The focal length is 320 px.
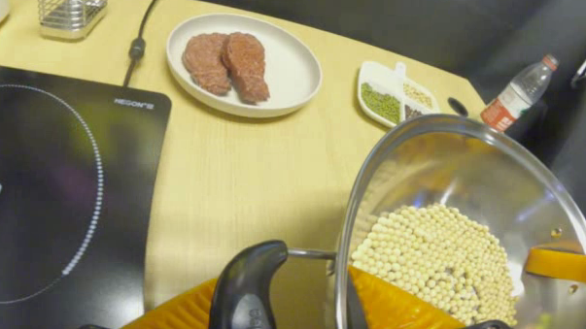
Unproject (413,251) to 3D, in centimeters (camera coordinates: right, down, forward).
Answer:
(8.9, 7.7, 21.3)

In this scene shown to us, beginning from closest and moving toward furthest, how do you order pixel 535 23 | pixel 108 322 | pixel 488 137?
pixel 108 322, pixel 488 137, pixel 535 23

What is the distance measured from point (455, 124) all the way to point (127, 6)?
0.49 meters

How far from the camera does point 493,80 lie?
0.69m

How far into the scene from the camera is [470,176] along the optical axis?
246mm

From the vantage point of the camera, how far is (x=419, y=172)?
23.1cm

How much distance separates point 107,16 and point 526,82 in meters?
0.76

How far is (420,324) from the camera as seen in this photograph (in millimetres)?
88

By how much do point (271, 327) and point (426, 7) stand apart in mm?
631

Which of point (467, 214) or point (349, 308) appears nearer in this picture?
point (349, 308)

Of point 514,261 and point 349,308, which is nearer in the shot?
point 349,308

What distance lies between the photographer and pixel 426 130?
0.668 feet

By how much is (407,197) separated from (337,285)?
0.486 ft

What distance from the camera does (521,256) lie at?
23.7cm

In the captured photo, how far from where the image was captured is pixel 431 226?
234mm

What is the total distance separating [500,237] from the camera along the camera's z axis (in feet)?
0.82

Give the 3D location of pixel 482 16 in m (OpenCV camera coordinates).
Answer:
(0.422, -0.351, 0.513)

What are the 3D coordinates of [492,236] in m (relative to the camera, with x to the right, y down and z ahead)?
(0.190, 0.087, 0.249)

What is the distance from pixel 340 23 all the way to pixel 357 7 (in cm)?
4.9

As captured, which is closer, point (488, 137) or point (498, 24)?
point (488, 137)

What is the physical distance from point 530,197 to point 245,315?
28.8 cm

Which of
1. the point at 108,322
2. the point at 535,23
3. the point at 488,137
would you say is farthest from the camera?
the point at 535,23

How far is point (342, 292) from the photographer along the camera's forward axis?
0.11 m
